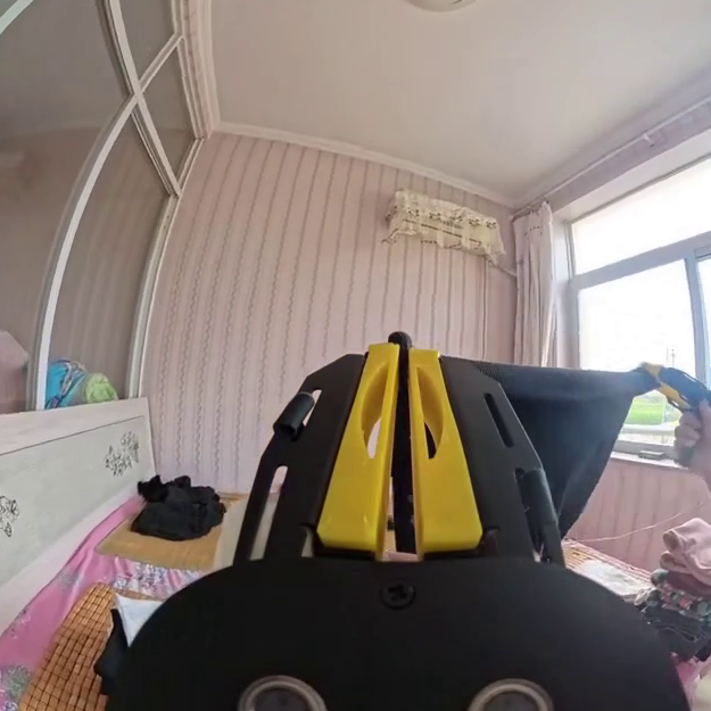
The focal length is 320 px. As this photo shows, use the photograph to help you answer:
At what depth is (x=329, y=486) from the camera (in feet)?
0.24

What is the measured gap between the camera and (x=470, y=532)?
0.06m

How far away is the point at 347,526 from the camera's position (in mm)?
64

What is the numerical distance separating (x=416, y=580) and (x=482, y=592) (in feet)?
0.04

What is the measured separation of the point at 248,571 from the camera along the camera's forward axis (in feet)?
0.17

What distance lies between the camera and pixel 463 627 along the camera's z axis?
40mm

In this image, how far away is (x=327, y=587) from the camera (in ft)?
0.16

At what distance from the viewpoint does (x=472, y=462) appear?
72 mm

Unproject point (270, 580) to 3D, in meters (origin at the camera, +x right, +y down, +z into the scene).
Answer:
(-0.017, 0.042, 0.051)

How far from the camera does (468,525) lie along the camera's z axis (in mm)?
61

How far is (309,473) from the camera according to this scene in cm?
7.4

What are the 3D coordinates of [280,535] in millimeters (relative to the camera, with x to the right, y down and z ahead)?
(-17, 39, 63)

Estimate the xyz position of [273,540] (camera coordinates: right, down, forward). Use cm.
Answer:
(-1.9, 4.0, 6.2)
